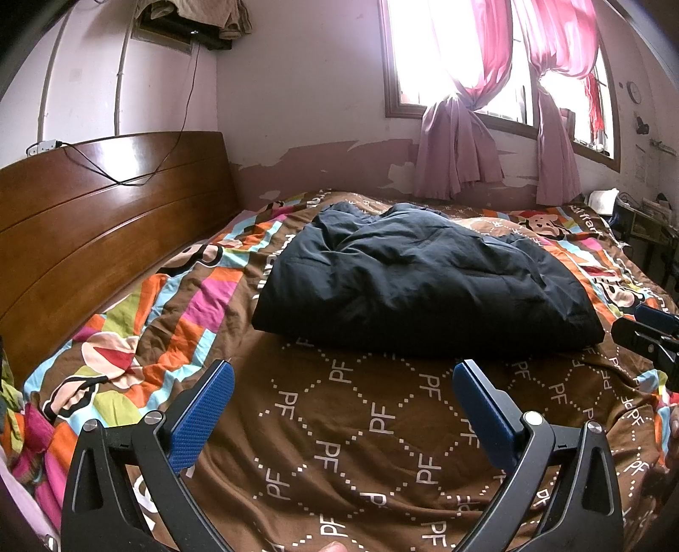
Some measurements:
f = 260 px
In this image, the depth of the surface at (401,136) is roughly 111.0 cm.
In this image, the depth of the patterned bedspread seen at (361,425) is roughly 24.1 cm.
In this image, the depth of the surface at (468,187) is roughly 112.9 cm.
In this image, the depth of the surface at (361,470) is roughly 20.8 cm.
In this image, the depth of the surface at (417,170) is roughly 112.7 cm.
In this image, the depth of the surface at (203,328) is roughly 45.3 cm.
